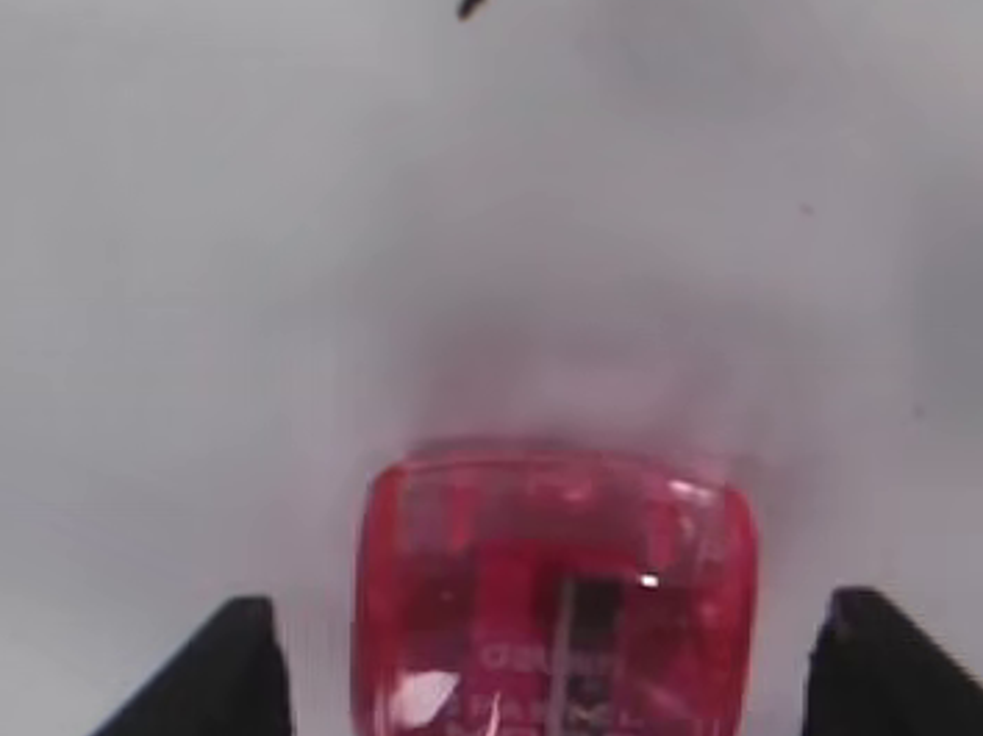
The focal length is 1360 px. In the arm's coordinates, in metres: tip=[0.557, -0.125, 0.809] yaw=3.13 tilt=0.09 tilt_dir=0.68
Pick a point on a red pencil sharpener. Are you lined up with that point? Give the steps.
Red pencil sharpener: at (553, 656)
Spot straight below the gripper: (540, 633)
Error right in the image ≈ 0.001 m
Error up in the image ≈ -0.002 m
Image right, in the arm's axes = (cos(yaw), sin(yaw)) = (cos(3.13), sin(3.13)) = (-1.000, 0.012)
Image up, in the arm's axes = (-sin(yaw), cos(yaw)) = (-0.012, -1.000)
Move = error right × image right + error up × image up = 0.001 × (-1.000, 0.012) + (-0.002) × (-0.012, -1.000) = (-0.001, 0.002) m
Target = tip + move = (0.557, -0.125) + (-0.001, 0.002) = (0.556, -0.123) m
Length of the move = √((-0.001)² + 0.002²) = 0.002 m
Lined up (within 0.02 m)? 0.002 < 0.02, so yes
